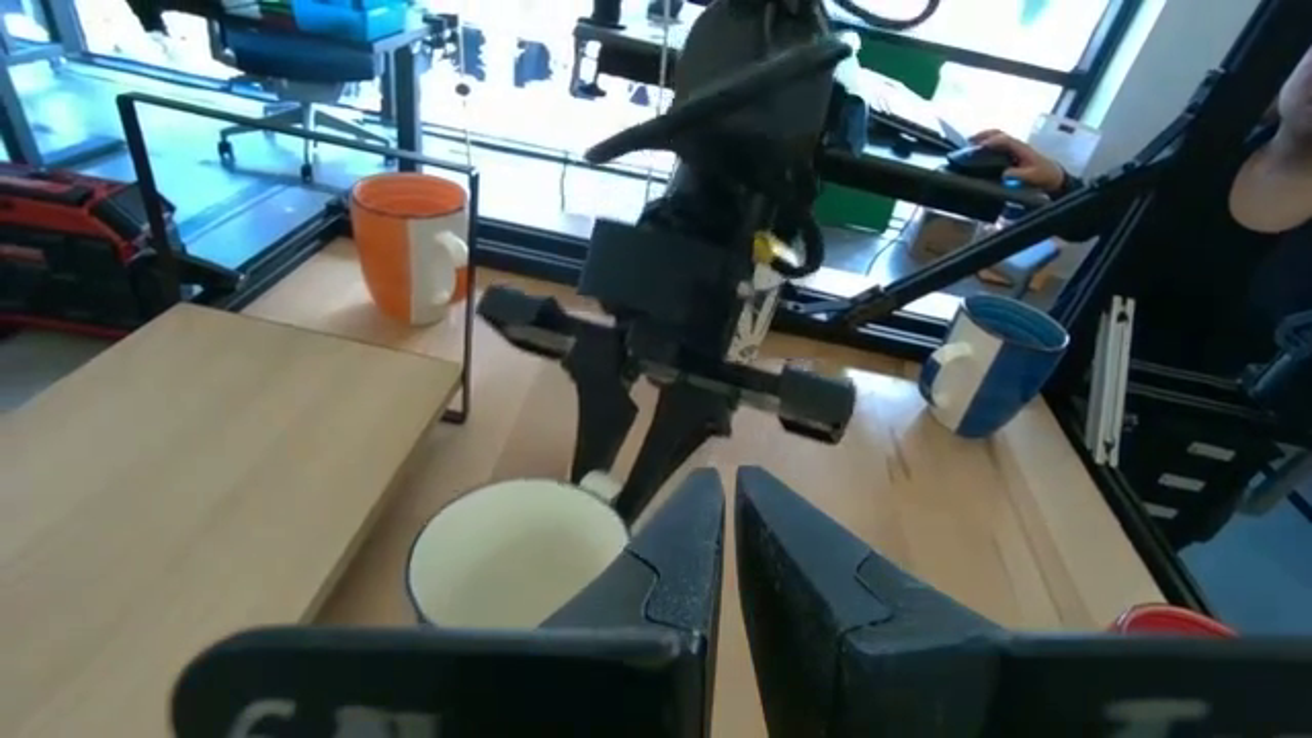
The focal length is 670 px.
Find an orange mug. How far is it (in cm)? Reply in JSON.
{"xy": [406, 206], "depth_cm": 50.6}
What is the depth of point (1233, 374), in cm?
71.1
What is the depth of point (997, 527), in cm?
48.2
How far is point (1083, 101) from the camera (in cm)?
303.6
